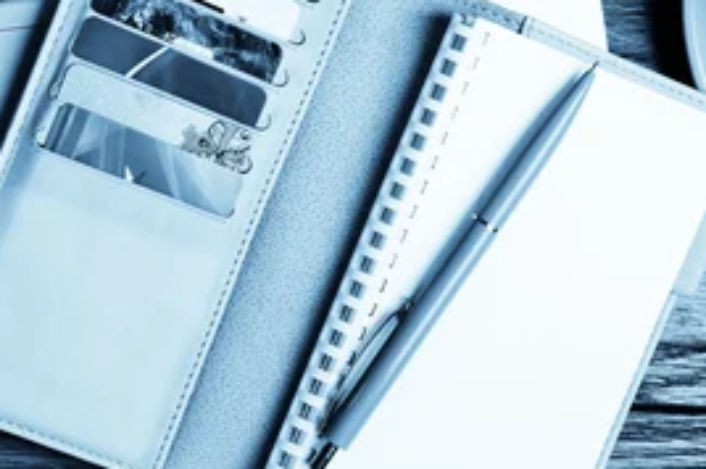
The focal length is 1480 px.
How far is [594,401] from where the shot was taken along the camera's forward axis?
1.74ft

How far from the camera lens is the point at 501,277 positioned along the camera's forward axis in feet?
1.72

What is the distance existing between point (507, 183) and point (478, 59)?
0.04 metres

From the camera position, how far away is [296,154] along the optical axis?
20.7 inches

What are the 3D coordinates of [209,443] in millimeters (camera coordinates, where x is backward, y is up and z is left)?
(-527, -74, 51)

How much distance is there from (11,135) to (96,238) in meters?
0.04

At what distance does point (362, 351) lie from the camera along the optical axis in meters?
0.52

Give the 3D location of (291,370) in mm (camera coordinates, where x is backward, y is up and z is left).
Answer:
(-529, -48, 22)

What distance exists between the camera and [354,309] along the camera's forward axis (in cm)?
52

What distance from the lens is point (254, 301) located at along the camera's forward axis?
53 centimetres

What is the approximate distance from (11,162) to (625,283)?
0.72 feet

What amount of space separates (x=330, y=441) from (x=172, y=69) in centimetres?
14

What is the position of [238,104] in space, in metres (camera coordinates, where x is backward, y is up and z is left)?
(-0.51, 0.05, 0.04)

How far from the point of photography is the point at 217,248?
517 mm

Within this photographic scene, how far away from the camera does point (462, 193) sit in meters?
0.52

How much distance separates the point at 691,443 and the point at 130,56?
264mm

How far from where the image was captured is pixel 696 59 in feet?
1.77

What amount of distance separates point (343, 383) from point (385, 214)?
61 millimetres
